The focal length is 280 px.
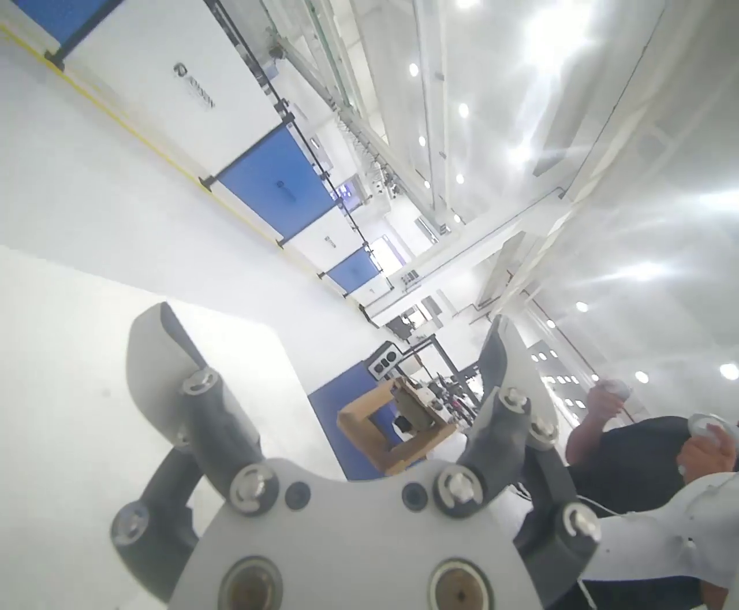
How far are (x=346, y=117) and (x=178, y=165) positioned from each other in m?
4.518

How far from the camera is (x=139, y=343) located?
82 millimetres

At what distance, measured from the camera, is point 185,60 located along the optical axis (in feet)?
6.793

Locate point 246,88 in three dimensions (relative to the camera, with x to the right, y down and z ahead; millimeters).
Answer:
(-1029, -1982, 2428)

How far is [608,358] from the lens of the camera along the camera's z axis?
527.0 centimetres

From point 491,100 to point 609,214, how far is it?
2.586 metres

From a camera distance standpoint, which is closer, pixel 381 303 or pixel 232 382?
pixel 232 382

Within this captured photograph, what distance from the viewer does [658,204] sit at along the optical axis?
342.8 cm

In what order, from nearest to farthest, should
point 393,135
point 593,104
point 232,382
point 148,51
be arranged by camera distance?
1. point 232,382
2. point 148,51
3. point 593,104
4. point 393,135

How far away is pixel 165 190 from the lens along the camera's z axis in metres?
2.195

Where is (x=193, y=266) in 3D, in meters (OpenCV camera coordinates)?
(-1.185, -0.277, 1.957)

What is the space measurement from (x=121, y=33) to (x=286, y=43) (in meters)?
3.876

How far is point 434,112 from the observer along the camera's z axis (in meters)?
4.752

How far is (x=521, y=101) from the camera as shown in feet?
12.257

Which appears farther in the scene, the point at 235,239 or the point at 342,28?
the point at 342,28

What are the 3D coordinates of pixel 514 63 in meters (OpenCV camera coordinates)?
(2.044, -3.172, 3.403)

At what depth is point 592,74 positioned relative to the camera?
2.985m

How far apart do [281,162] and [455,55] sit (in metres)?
3.192

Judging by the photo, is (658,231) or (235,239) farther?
(658,231)

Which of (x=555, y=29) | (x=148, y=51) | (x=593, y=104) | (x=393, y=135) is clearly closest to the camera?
(x=148, y=51)

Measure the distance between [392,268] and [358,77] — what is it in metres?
4.098

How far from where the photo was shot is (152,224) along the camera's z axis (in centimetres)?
179.2

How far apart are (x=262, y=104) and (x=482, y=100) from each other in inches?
138.16
